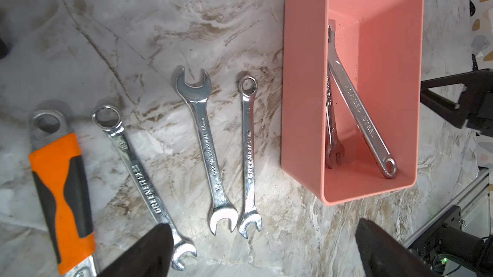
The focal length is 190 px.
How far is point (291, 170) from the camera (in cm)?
22.0
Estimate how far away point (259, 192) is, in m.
0.237
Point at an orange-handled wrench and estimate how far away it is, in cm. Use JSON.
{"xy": [55, 156], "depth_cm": 14.6}
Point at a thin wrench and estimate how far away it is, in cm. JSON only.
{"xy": [183, 246], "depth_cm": 19.7}
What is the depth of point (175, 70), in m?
0.191
